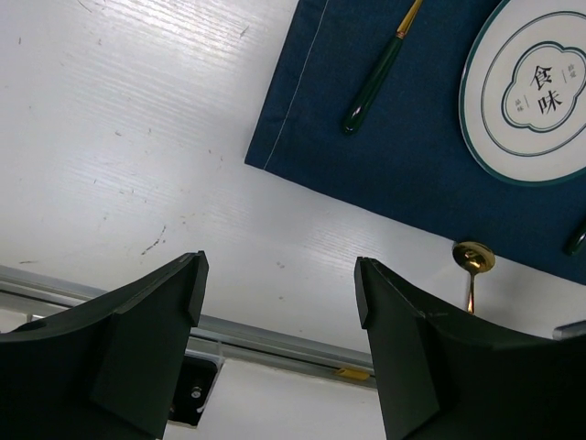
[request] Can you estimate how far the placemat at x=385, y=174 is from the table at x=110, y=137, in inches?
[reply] approx 9.5 inches
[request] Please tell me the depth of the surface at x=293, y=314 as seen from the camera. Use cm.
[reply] 39.4 centimetres from the camera.
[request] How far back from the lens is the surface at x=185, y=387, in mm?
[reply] Roughly 413 millimetres.
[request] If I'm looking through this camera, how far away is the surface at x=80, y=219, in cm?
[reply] It's roughly 32.7 centimetres from the lens.
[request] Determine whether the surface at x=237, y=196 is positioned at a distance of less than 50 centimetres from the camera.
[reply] yes
